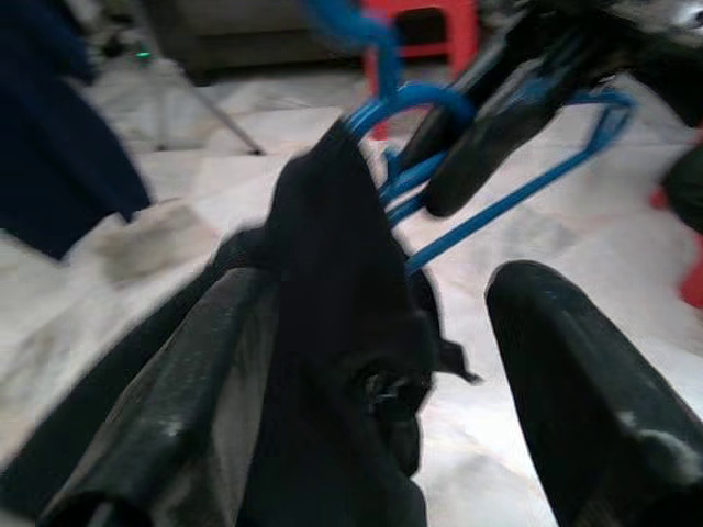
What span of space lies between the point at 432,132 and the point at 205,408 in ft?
0.478

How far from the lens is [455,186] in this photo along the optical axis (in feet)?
0.555

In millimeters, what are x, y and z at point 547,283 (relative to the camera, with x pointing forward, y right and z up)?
(84, 36, -4)

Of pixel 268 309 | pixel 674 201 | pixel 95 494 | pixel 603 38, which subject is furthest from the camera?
pixel 674 201

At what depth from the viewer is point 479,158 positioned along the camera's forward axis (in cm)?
16.5

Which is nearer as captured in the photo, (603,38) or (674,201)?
(603,38)

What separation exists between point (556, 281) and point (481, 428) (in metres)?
0.875

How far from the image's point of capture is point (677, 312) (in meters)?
0.930

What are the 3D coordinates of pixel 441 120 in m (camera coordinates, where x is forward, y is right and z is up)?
(0.173, 0.033, 0.055)

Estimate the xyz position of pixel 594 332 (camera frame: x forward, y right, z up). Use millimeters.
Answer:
(68, 36, -11)

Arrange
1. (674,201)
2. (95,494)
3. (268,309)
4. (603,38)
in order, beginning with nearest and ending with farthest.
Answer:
1. (95,494)
2. (268,309)
3. (603,38)
4. (674,201)

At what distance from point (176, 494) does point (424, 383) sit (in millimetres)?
187

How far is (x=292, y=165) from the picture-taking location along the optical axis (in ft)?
0.430

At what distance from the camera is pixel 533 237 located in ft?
3.537

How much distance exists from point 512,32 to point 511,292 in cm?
13.5

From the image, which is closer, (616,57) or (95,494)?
(95,494)

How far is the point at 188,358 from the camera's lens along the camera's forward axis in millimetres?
63

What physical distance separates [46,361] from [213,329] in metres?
1.237

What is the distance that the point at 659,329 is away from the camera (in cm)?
91.7

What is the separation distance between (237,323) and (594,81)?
17.6 cm

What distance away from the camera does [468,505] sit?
0.810 metres

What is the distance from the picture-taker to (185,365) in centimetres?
6.2

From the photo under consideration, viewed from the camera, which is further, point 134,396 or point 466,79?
point 466,79
